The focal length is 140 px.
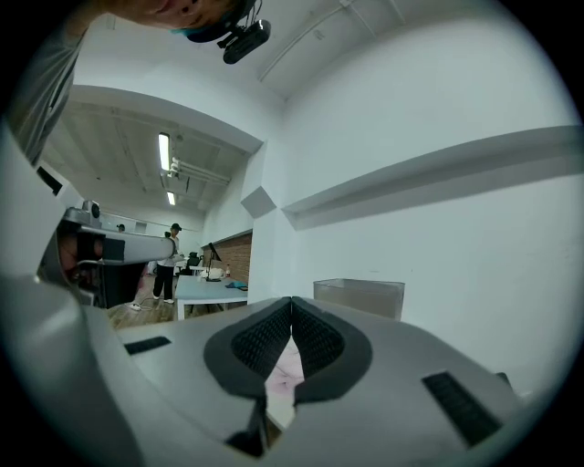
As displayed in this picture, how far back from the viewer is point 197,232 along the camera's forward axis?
472.0 cm

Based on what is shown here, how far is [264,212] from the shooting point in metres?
1.130

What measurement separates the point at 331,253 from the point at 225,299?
0.950 m

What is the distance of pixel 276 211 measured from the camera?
3.277 ft

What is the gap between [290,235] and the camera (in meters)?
1.044

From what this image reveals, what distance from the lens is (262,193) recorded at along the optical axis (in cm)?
98.6

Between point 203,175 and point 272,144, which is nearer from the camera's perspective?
point 272,144

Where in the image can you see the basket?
[359,291]

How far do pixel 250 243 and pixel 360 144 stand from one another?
1.534 meters

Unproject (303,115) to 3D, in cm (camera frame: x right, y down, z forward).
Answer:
(10.5, -105.1, 101.6)

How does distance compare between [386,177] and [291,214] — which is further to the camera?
[291,214]

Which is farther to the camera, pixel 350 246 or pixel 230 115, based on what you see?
pixel 230 115

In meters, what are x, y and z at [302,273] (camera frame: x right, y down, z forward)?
(0.076, 0.287, 0.946)

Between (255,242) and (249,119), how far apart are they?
1118mm

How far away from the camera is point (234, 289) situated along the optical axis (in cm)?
129.5

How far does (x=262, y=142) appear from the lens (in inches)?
43.63

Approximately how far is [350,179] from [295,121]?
38.49 inches

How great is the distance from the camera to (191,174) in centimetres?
245.3
